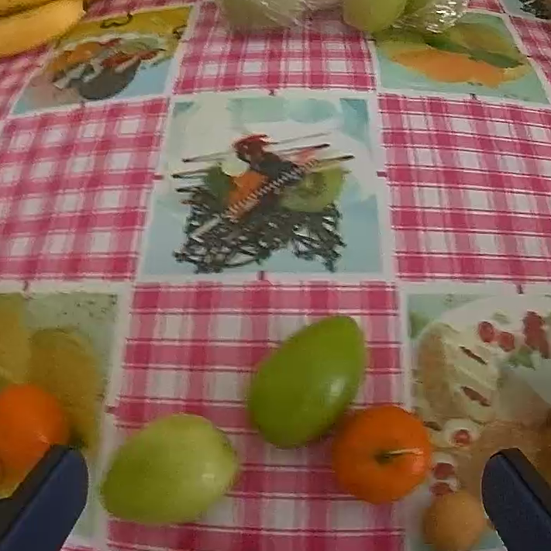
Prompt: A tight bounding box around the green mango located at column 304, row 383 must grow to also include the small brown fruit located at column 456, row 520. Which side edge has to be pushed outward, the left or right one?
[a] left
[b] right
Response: [b] right

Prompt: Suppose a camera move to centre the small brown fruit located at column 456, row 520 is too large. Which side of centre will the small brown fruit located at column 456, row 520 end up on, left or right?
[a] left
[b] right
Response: [a] left

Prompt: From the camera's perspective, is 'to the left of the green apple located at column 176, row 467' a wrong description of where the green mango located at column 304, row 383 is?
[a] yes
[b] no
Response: [a] yes

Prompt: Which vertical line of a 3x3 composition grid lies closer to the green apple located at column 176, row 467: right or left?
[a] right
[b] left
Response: [b] left

